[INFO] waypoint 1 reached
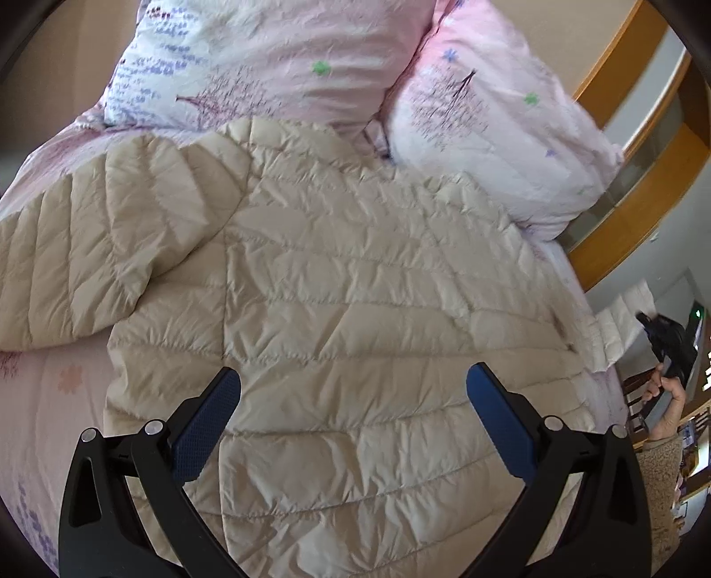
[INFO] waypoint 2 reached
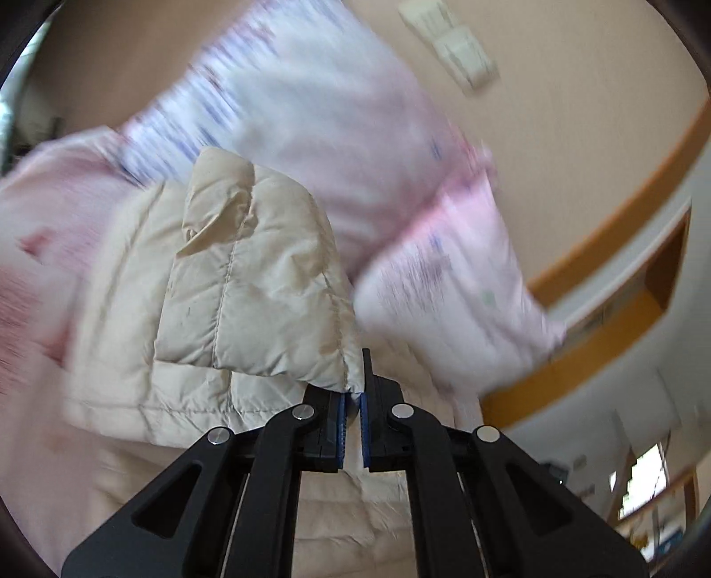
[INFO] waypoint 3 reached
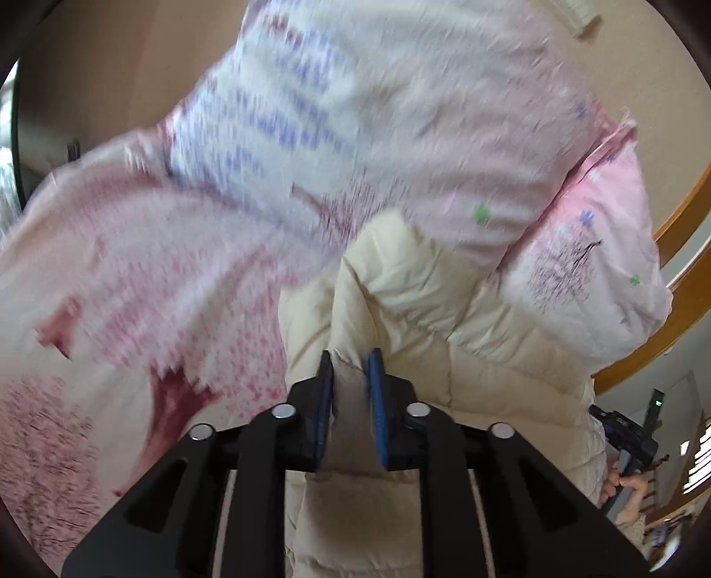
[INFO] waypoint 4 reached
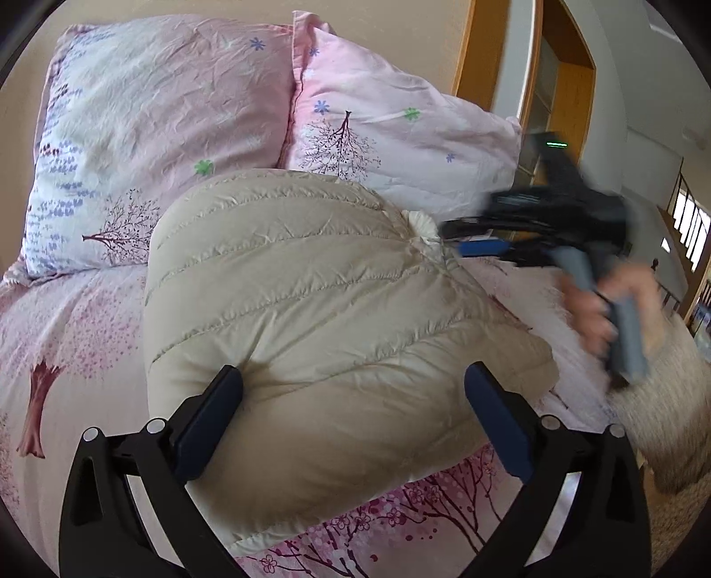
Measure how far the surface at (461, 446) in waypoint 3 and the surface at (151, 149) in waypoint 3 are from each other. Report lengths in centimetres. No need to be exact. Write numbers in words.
Thirty-one centimetres.
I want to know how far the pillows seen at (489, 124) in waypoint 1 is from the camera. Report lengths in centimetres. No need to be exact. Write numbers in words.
Thirty-one centimetres.
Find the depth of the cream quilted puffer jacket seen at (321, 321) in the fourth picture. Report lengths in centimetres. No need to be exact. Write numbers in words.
Eleven centimetres.
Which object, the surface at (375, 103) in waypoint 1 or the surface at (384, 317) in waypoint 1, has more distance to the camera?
The surface at (375, 103) in waypoint 1.
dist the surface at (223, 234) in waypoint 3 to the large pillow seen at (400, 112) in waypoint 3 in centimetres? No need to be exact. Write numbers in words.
Seventeen centimetres.
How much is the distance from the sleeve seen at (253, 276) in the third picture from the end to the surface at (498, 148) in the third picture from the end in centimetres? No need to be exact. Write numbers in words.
Forty-eight centimetres.
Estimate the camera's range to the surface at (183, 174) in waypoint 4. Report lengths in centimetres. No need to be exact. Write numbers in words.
Twenty-four centimetres.
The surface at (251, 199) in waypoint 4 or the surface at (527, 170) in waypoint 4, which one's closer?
The surface at (251, 199) in waypoint 4.
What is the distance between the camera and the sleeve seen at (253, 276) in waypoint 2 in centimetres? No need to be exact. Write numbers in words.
Ten centimetres.
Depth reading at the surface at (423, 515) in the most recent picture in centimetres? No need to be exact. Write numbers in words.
Twelve centimetres.
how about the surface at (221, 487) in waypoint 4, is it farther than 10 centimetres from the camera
No.
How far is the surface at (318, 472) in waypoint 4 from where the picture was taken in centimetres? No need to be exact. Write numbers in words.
Eight centimetres.
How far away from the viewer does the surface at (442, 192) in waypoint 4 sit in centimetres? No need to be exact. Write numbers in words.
Forty-three centimetres.
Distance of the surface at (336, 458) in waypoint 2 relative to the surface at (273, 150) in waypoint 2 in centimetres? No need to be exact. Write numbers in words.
Thirty centimetres.
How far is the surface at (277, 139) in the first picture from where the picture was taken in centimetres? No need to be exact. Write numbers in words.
Twenty-four centimetres.
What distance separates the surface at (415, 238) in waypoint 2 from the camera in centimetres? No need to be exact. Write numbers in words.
Thirty-nine centimetres.
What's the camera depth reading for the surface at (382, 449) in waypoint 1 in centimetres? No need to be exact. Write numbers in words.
Fourteen centimetres.
